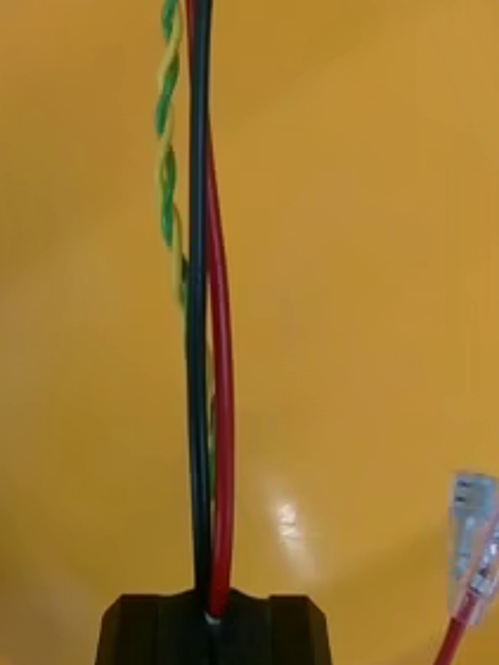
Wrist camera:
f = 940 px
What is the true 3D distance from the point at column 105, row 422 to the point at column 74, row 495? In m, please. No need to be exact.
approx. 0.03 m
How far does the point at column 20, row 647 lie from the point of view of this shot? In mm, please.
approx. 338 mm
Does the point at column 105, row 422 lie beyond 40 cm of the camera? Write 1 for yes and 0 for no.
0
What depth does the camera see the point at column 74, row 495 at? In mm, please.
approx. 303 mm
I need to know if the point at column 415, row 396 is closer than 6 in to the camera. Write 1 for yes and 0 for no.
0
